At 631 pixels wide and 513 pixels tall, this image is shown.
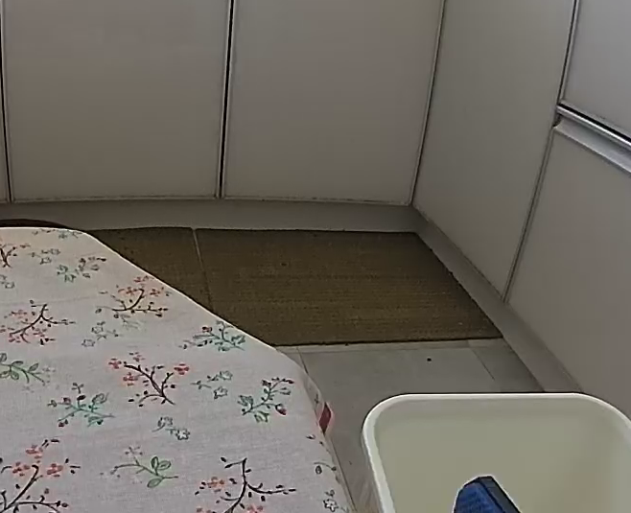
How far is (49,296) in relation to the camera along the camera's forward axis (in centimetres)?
43.6

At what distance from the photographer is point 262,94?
1054 millimetres

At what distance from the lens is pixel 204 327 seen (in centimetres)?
44.8

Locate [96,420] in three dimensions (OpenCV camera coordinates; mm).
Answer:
(-131, 98, 330)

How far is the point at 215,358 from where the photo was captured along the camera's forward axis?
15.97 inches

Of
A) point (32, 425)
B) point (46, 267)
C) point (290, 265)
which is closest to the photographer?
point (32, 425)

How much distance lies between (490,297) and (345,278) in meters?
0.267

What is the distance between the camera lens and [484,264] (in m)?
0.982

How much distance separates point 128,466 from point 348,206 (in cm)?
96.5

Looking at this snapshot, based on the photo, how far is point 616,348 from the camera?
0.670 m

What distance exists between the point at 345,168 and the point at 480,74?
0.337m

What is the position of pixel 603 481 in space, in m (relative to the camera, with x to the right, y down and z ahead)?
(0.233, 0.165, 0.401)

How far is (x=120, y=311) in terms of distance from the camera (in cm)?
44.5

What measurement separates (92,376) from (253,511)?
0.490 feet

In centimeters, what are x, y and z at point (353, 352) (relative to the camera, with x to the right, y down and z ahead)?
(5.9, 14.3, 88.9)

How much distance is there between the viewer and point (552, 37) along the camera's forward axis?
77.1cm

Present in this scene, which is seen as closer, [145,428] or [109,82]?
[145,428]

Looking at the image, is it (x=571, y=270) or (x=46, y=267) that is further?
(x=571, y=270)

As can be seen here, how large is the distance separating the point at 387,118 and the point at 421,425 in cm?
84.3

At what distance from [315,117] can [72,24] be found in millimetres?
473

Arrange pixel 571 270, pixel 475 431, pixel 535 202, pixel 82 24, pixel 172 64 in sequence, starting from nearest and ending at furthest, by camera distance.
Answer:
pixel 475 431 → pixel 571 270 → pixel 535 202 → pixel 82 24 → pixel 172 64

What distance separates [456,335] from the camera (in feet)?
3.195

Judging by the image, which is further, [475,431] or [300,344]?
[300,344]
